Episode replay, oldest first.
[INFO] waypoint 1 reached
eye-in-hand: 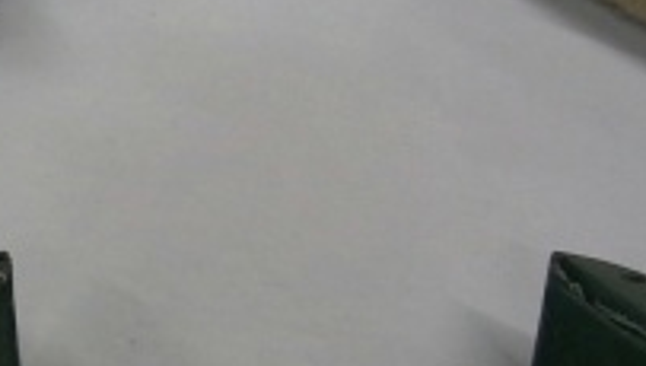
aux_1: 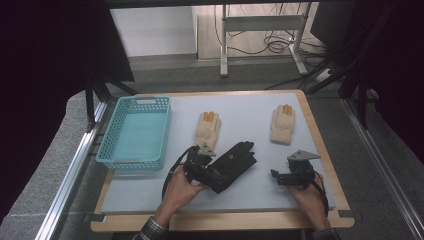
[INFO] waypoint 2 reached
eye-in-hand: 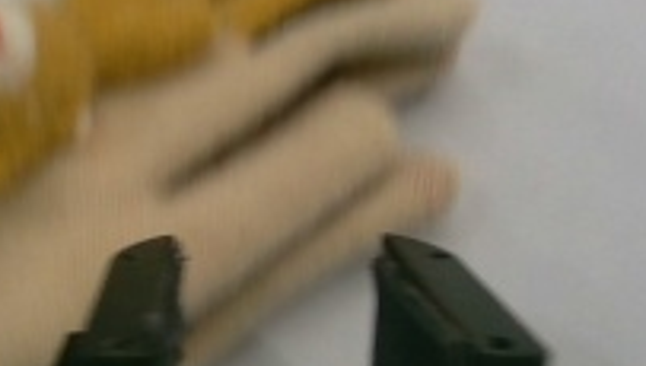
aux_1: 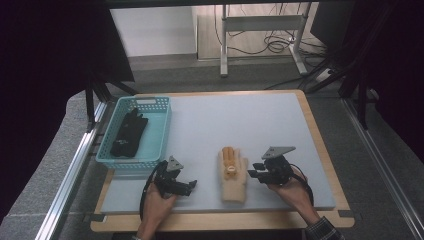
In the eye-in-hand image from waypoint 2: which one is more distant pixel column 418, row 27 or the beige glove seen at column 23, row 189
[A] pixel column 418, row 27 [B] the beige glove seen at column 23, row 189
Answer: [A]
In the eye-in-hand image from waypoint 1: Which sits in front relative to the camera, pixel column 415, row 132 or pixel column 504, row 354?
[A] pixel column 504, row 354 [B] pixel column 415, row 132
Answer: [A]
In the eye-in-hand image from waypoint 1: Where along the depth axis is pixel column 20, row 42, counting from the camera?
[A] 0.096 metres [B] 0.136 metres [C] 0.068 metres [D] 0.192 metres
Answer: [B]
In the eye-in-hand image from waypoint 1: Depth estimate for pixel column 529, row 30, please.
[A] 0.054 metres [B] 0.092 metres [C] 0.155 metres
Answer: [C]
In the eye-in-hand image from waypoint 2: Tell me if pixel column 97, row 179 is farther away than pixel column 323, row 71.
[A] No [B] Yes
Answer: [A]
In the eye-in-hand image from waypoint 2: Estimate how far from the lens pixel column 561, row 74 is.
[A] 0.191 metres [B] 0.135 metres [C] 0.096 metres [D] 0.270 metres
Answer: [A]
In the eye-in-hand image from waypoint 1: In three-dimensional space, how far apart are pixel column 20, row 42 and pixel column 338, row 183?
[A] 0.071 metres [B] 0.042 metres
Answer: [A]
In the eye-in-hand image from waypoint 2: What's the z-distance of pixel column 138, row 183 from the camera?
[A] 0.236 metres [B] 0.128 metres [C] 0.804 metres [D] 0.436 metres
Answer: [B]
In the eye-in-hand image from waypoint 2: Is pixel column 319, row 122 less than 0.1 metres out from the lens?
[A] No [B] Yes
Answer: [A]
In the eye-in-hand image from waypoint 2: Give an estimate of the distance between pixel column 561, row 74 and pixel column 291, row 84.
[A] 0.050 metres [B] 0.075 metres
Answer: [B]
